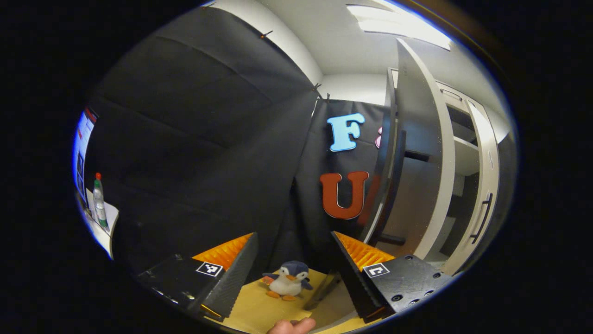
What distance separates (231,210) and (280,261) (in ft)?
1.82

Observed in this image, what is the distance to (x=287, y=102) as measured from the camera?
3.052 ft

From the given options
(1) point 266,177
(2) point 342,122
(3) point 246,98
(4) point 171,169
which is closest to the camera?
(4) point 171,169

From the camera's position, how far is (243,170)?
700mm

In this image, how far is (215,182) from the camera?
57.0 cm

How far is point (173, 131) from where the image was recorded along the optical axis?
381mm

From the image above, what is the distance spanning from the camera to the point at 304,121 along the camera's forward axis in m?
1.15

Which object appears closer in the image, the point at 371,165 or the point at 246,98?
the point at 246,98

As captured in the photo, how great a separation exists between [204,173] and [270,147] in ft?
1.41

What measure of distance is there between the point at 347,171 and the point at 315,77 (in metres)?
2.14

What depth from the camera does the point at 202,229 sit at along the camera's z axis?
1.658 ft

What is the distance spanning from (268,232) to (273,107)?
90.5 centimetres

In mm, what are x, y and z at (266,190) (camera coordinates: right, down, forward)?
(-176, 148, 847)

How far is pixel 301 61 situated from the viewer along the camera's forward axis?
1664mm

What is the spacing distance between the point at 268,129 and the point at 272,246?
34.22 inches

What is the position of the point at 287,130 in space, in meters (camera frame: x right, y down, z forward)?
(-0.063, -0.294, 0.963)

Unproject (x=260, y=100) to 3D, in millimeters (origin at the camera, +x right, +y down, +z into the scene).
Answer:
(-202, -432, 731)

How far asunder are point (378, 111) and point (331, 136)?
494 millimetres

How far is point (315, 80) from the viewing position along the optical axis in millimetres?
2063

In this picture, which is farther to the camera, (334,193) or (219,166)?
(334,193)

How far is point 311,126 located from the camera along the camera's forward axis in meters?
1.24

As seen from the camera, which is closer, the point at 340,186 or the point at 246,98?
the point at 246,98

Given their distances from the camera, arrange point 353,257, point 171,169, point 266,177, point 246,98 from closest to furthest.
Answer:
point 353,257, point 171,169, point 246,98, point 266,177
